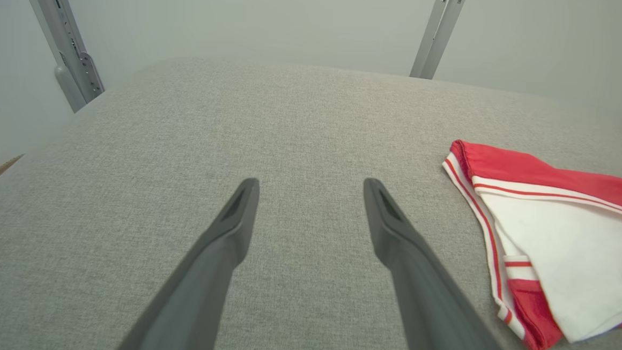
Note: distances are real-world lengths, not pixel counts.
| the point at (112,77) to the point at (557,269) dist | 105.9 cm |
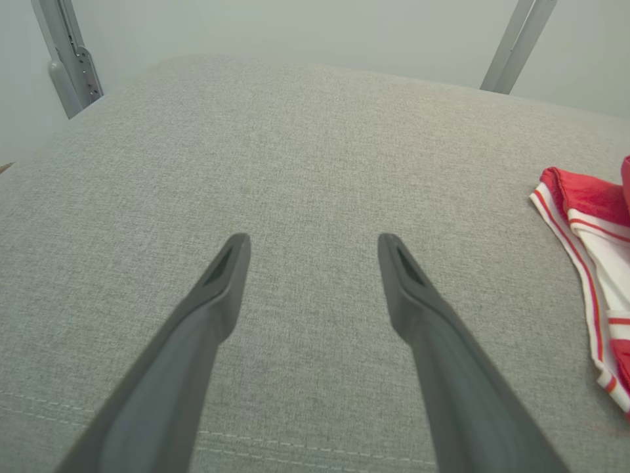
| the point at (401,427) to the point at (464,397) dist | 12.0 cm |
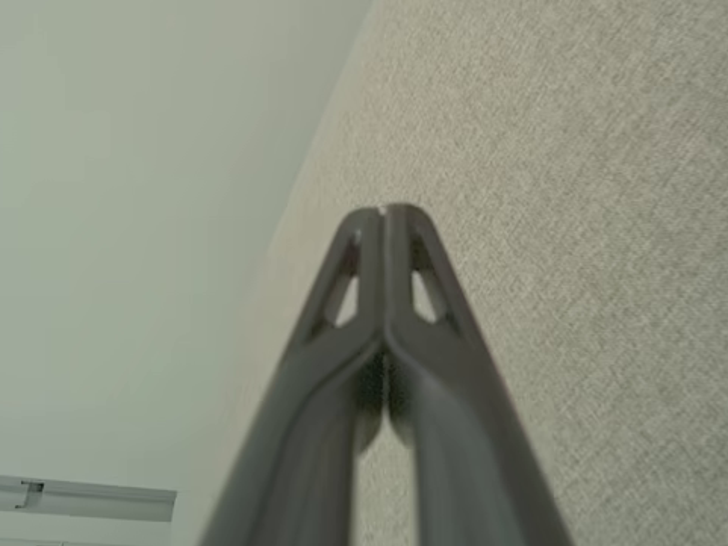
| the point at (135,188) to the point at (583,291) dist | 74.9 cm |
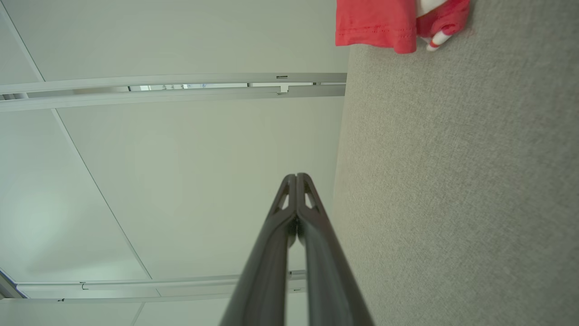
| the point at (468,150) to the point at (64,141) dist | 109.6 cm |
